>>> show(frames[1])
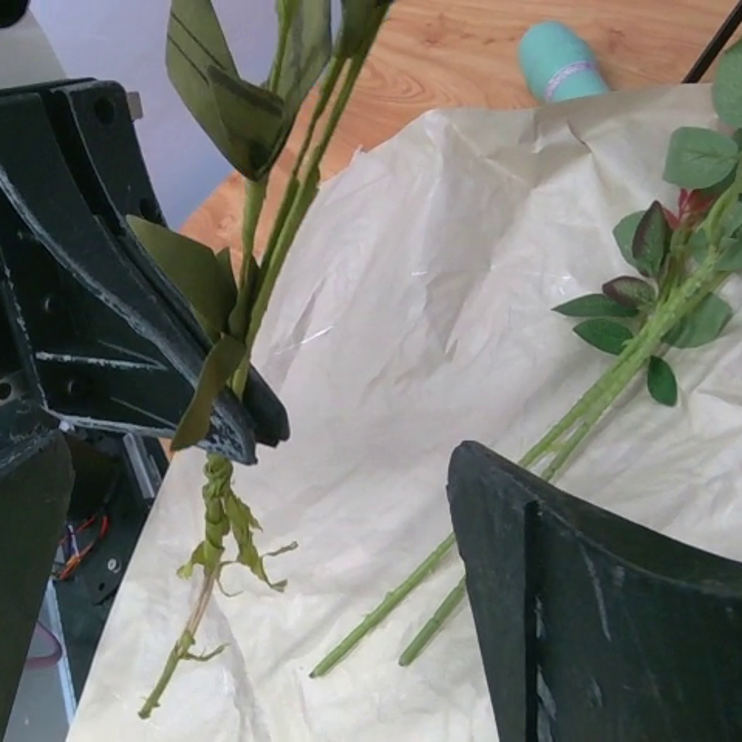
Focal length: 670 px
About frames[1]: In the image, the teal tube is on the right.
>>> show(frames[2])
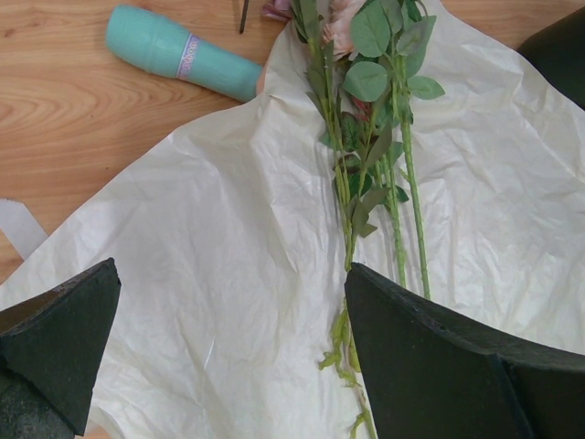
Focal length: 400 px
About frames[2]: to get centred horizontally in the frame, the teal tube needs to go right.
